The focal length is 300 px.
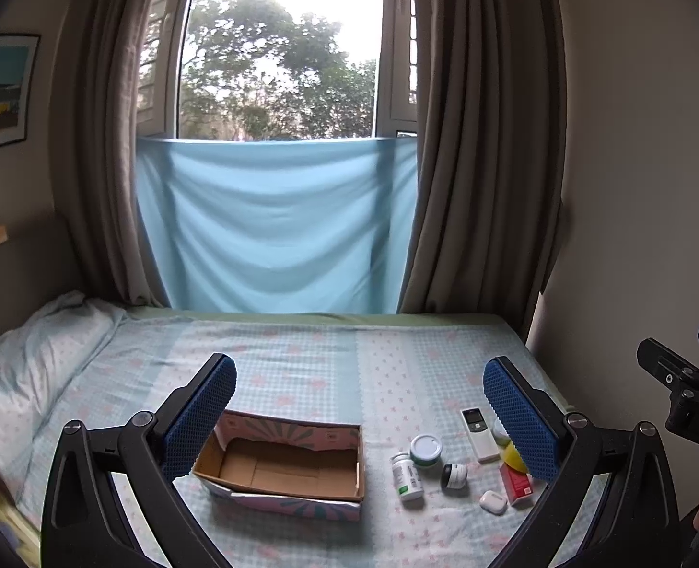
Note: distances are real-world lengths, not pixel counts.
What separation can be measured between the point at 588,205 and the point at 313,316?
3.429 ft

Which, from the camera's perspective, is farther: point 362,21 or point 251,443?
point 362,21

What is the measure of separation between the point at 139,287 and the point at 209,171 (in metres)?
0.56

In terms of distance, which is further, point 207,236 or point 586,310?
point 207,236

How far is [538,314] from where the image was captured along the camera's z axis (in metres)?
1.03

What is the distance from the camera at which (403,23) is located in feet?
2.65

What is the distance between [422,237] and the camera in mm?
978

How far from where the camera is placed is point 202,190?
1.05 metres

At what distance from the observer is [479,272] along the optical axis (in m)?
1.04

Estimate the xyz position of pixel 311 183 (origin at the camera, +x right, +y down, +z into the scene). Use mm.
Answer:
(-146, -382, 1076)

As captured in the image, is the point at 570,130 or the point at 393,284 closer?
the point at 570,130

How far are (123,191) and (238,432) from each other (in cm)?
92.7

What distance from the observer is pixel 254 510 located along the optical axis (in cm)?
43.0

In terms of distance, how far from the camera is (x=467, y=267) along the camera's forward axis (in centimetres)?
104.2

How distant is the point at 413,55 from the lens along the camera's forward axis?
0.87 metres

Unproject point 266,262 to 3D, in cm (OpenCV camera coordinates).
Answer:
(-34.5, -8.7, 119.7)

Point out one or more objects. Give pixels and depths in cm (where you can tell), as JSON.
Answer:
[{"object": "blue cloth", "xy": [275, 229], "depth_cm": 114.0}, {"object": "bed", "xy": [313, 364], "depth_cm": 83.6}, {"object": "white pill bottle", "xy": [407, 476], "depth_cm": 49.0}, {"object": "green-rimmed jar", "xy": [426, 451], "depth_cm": 53.1}, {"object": "pillow", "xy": [30, 354]}, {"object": "white remote", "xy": [479, 434], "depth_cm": 58.8}]

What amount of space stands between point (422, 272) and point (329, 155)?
56.0 centimetres
